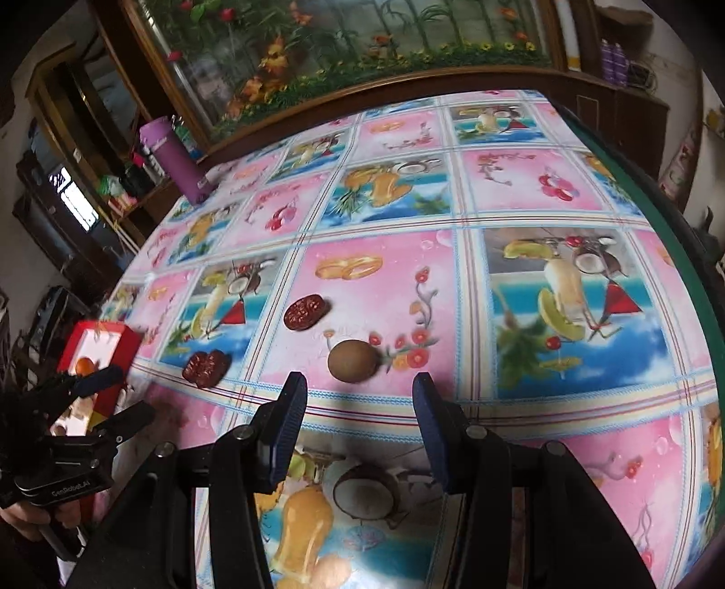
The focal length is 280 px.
From the lens, the surface at (436, 374) is about 135 mm away.
For the surface at (352, 253) versus the surface at (457, 283), the deeper object is the surface at (352, 253).
Depth comparison of the surface at (481, 428) and the surface at (171, 421): the farther is the surface at (171, 421).
